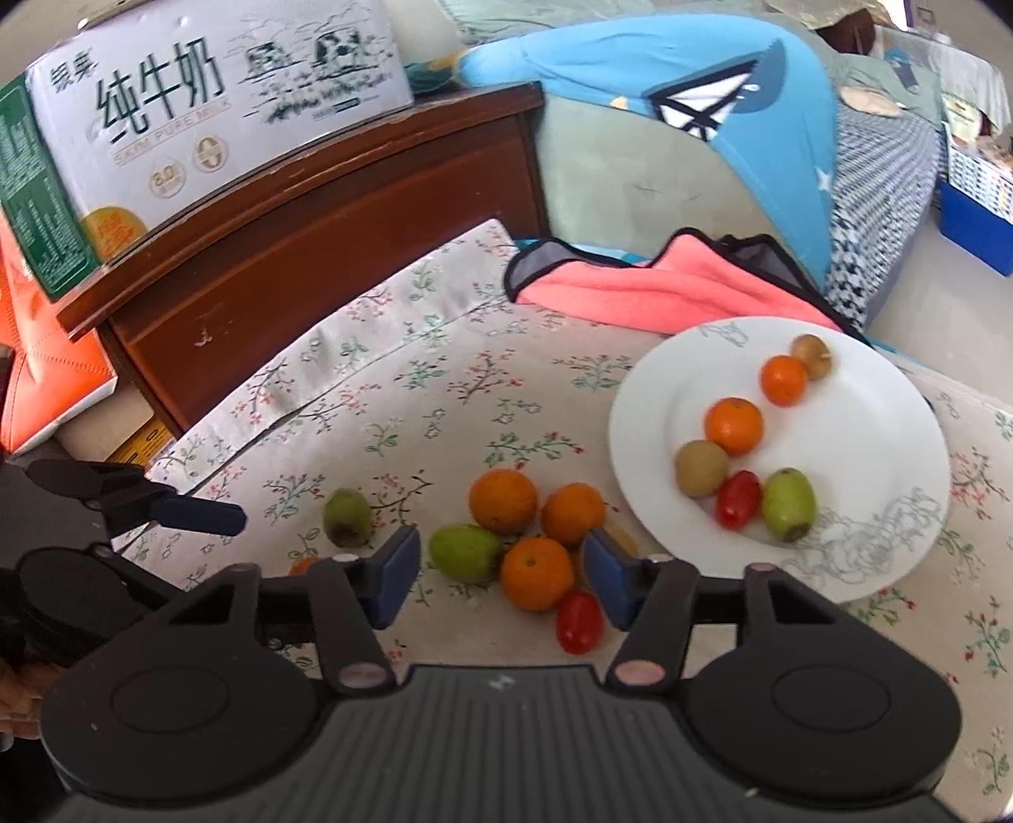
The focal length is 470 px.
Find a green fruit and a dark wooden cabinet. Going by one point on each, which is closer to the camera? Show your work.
Green fruit: pixel (466, 552), depth ≈ 20.5 cm
Dark wooden cabinet: pixel (330, 209), depth ≈ 34.8 cm
Comparison: 20.5 < 34.8
Closer to the camera: green fruit
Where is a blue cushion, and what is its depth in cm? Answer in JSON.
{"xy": [729, 83], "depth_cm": 25.4}
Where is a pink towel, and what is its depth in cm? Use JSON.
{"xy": [665, 288], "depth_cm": 32.2}
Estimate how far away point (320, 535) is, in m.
0.258
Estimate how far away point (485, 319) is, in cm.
39.7
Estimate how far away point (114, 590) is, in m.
0.111
